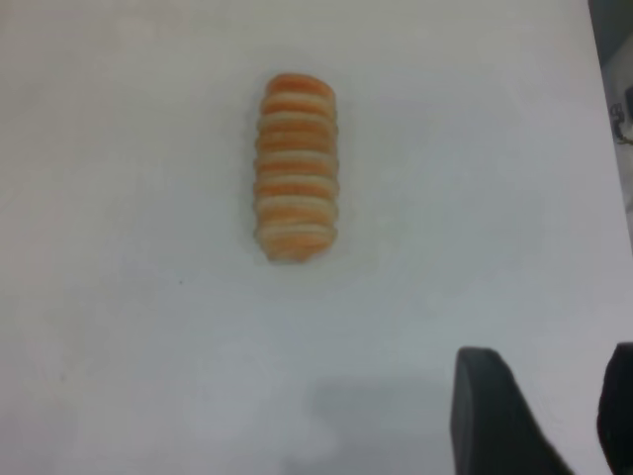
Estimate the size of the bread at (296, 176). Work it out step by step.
Actual span ≈ 14.3 cm
Opposite edges: (296, 73), (296, 261)
Apparent span = 261 - 73 = 188 px
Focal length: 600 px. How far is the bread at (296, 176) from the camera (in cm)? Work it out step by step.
Distance from the camera = focal length · actual span / apparent span = 600 · 14.3 / 188 = 45.6 cm
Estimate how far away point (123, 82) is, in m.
0.483
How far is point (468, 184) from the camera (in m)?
0.485
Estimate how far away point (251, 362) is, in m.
0.436
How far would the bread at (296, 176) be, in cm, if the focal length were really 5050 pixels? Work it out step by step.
Distance from the camera = focal length · actual span / apparent span = 5050 · 14.3 / 188 = 384.1 cm
